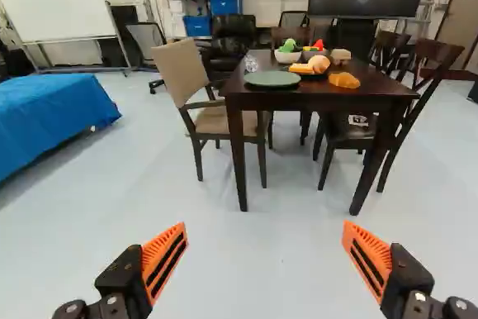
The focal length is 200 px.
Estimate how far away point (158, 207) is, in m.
1.221
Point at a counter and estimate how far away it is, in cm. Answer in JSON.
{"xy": [372, 97], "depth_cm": 74.0}
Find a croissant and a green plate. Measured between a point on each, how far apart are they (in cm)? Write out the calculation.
Croissant: pixel (345, 80), depth ≈ 76.7 cm
Green plate: pixel (272, 78), depth ≈ 86.8 cm
Gap across the image ≈ 28.8 cm
Depth gap = 86.8 - 76.7 = 10.1 cm
Total distance = √(gap across the image² + depth gap²) = √(28.8² + 10.1²) = 30.5 cm
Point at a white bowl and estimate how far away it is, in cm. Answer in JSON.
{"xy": [287, 58], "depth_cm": 111.3}
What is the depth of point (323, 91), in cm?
75.2
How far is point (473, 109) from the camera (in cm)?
247.7
